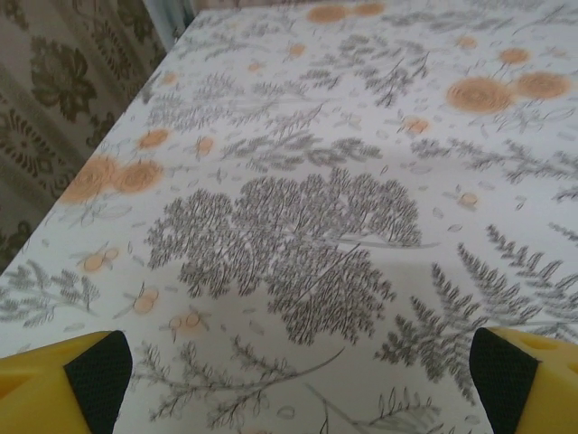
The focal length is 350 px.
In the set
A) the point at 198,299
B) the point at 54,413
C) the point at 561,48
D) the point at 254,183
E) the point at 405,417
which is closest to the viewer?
the point at 54,413

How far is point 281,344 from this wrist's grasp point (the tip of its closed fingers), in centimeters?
7.2

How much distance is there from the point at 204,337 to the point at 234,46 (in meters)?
0.277

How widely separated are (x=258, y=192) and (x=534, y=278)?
0.151 m

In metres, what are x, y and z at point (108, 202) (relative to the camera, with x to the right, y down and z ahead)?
(-0.123, -0.010, 0.234)

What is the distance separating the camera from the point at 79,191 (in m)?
0.246

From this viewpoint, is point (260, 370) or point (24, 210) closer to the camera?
point (260, 370)

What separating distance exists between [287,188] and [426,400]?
13.2 centimetres

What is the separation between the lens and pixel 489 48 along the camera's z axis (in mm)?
270

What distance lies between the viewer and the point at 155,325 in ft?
0.579

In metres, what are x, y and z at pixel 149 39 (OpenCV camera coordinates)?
(-0.169, -0.211, 0.414)

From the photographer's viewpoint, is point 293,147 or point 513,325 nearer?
point 513,325

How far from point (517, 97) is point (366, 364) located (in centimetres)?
20.4

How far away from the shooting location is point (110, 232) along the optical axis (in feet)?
0.715

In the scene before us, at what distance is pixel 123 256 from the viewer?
0.675ft

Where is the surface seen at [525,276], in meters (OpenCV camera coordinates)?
(0.108, 0.027, 0.162)

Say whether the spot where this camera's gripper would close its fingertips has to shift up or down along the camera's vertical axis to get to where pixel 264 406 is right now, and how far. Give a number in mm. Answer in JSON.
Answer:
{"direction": "down", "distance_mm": 45}

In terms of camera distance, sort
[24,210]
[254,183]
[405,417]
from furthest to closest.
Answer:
[24,210] > [254,183] > [405,417]

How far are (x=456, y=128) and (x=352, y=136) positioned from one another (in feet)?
0.216

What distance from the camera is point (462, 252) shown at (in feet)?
0.570

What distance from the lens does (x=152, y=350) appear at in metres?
0.169

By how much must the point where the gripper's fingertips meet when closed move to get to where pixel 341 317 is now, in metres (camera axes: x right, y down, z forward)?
(0.021, 0.012, 0.070)

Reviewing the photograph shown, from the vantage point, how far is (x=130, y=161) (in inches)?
10.09

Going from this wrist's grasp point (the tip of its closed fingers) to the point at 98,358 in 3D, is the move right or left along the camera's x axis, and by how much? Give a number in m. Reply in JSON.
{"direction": "left", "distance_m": 0.046}

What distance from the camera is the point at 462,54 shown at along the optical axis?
27.0 centimetres

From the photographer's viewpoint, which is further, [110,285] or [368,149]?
[368,149]

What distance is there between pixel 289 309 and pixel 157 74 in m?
0.266
